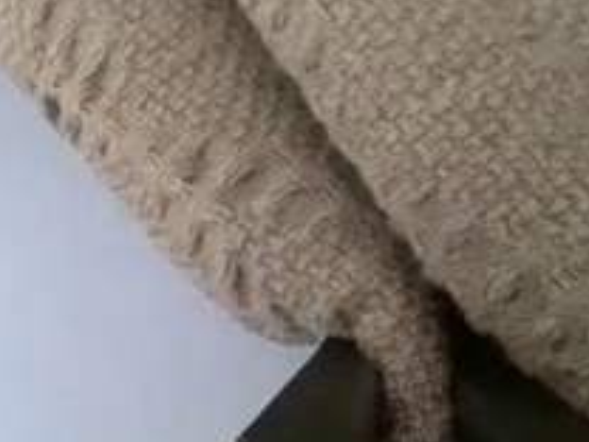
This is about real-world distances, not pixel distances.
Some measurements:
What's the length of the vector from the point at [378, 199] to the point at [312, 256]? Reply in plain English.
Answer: The direct distance between the point at [378, 199] and the point at [312, 256] works out to 0.9 cm.
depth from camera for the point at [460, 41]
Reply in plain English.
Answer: In camera coordinates, the point at [460, 41] has a depth of 9.7 cm.
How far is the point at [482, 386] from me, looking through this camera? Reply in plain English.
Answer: Looking through the camera, the point at [482, 386] is about 8.8 cm away.
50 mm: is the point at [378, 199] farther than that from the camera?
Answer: Yep
